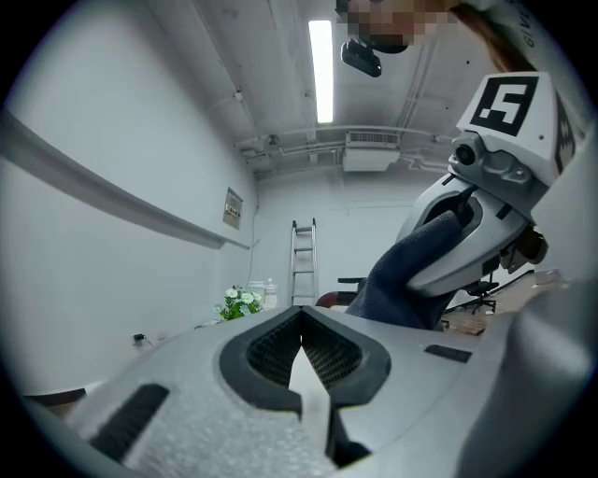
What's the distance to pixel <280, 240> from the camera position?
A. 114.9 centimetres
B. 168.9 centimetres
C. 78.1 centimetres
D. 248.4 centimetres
D
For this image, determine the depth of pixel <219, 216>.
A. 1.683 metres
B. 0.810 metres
A
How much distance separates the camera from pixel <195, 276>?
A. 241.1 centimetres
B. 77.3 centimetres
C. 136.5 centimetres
C
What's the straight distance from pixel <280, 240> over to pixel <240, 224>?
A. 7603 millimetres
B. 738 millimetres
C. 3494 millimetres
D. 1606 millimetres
B
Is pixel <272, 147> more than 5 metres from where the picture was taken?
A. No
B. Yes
A
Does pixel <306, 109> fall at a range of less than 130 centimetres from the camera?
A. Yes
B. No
B
